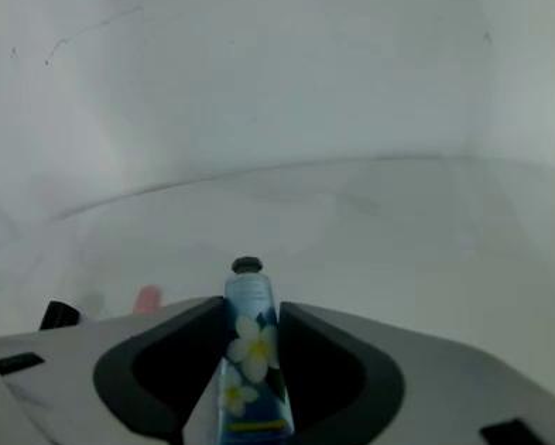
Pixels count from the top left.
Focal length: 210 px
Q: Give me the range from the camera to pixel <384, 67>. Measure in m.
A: Roughly 0.141 metres
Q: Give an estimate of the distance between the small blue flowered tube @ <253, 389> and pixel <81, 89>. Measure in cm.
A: Roughly 28.3 centimetres
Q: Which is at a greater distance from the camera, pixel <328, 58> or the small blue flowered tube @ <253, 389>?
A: Pixel <328, 58>
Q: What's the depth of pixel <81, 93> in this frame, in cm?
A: Roughly 13.8 centimetres
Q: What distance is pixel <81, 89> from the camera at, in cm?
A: Roughly 13.5 centimetres
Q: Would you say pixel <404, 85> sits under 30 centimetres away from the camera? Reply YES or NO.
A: YES
